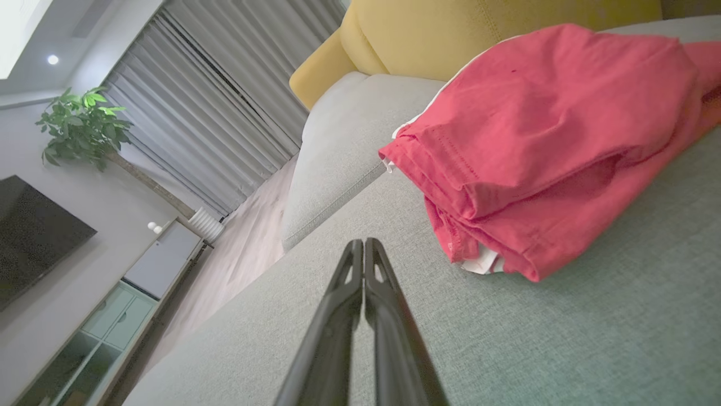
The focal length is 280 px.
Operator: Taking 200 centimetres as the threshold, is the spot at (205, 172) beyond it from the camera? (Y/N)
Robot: Y
